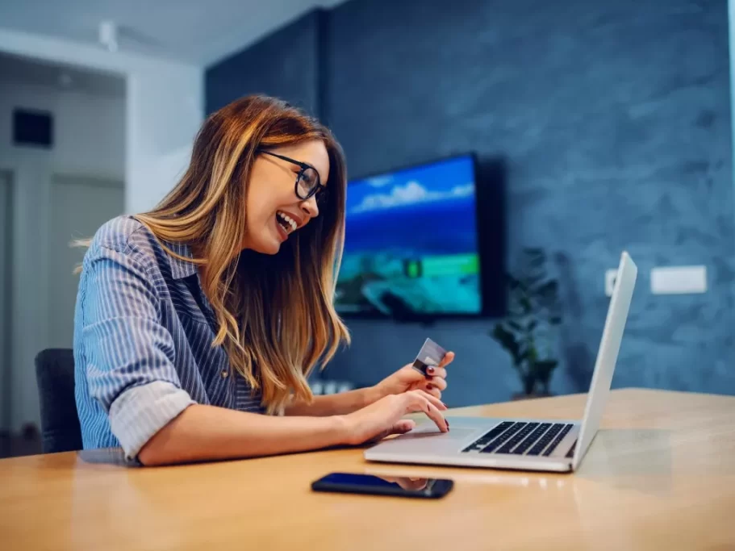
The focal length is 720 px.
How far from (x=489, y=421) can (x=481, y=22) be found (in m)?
2.69

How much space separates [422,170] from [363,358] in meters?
1.18

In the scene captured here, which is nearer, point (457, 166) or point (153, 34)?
point (457, 166)

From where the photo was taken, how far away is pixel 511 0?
3.30m

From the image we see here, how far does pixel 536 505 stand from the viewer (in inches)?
27.8

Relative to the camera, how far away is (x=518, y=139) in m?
3.22

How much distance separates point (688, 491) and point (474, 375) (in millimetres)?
2668

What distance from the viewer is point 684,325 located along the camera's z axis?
2558 mm

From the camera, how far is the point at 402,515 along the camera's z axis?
67 centimetres

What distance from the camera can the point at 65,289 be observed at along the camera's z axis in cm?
607

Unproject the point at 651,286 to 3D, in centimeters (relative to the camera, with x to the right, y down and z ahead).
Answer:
(104, 4, 264)

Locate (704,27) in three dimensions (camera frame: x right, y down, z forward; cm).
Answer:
(117, -86, 251)

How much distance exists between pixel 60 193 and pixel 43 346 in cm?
129

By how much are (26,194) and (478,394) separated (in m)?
4.28

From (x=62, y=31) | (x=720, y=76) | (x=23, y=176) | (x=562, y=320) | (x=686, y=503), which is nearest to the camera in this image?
(x=686, y=503)

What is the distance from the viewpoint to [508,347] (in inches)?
116

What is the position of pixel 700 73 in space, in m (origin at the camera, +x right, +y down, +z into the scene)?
(1.16, -0.70, 2.52)

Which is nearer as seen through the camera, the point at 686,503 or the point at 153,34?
the point at 686,503

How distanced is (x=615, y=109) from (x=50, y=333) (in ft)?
16.2

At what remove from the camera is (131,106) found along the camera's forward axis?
5292 mm

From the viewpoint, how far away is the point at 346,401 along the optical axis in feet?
4.61

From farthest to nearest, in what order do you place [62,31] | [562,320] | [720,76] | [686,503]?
[62,31]
[562,320]
[720,76]
[686,503]
